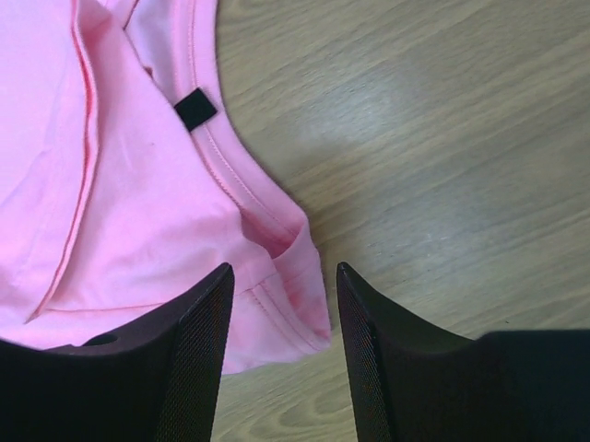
For moving the pink cloth at pixel [123, 206] to the small black tag at pixel [195, 110], state the direction in the image: up or down.
A. down
B. up

B

Is it necessary for the pink cloth at pixel [123, 206] to move right to become aligned with the motionless gripper?
A. Yes
B. No

A

Horizontally speaking, would a leftward step take the gripper away from the small black tag at pixel [195, 110]?
A. No
B. Yes

A

Would the gripper's fingertips pass the small black tag at pixel [195, 110] on a forward move of 18 cm?
A. No
B. Yes

B

